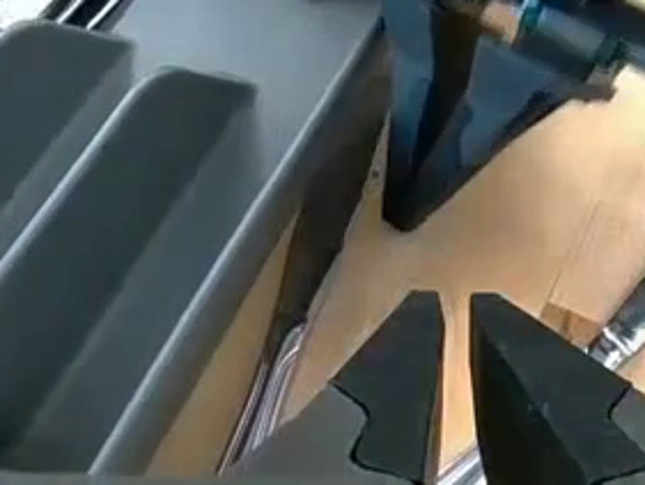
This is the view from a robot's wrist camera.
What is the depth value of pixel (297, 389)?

Somewhere near 23.6 cm.

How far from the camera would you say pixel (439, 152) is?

I'd estimate 22.6 cm.

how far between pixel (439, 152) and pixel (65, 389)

approx 13.9 cm

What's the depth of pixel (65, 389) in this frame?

24.5 cm, roughly.

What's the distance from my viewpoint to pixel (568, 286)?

It's roughly 24.0 cm from the lens.

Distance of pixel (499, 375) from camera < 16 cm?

Yes.

